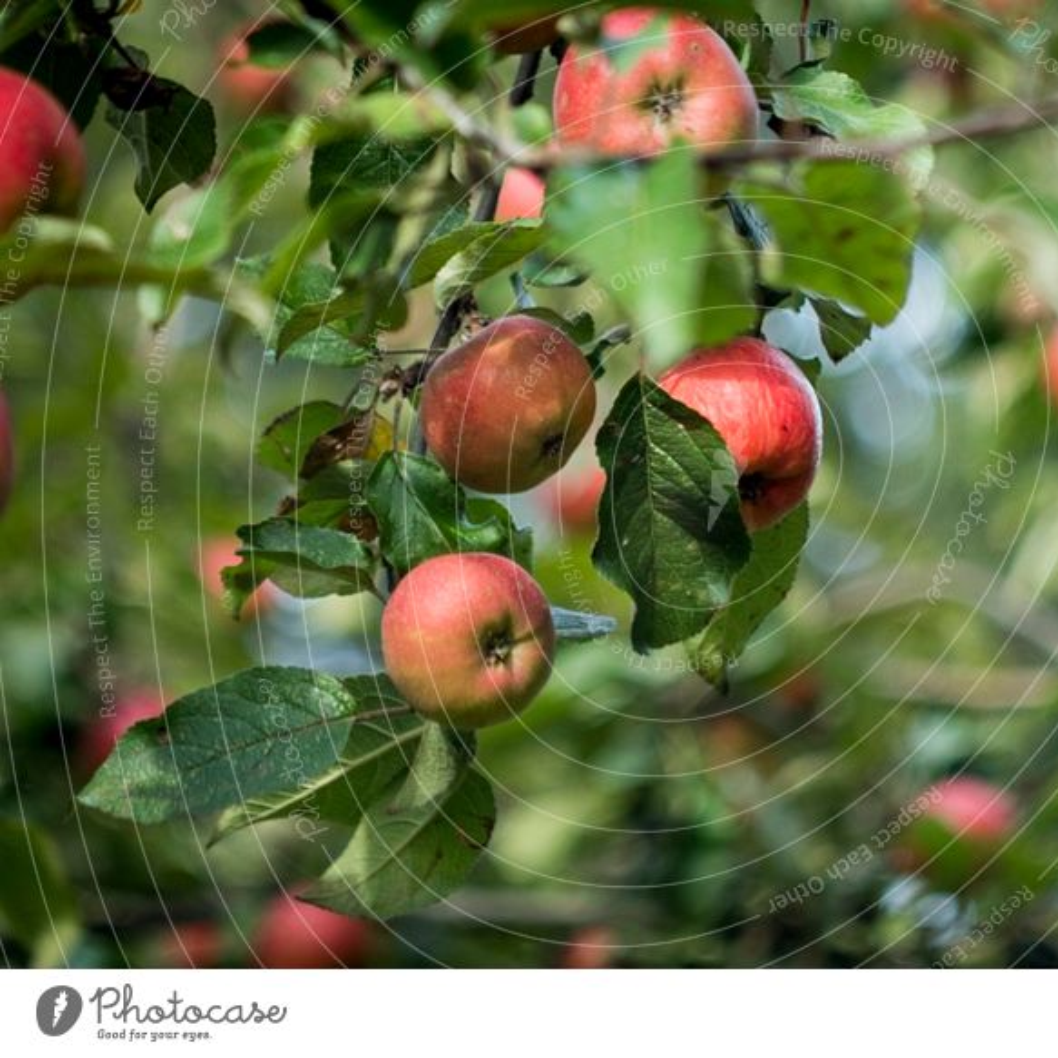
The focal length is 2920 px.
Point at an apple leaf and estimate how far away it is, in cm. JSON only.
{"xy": [227, 744], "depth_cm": 103.5}
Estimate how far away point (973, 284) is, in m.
1.389
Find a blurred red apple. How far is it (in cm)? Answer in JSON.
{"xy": [309, 937], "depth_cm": 160.9}
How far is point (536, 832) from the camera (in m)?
1.710
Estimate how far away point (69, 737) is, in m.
1.680
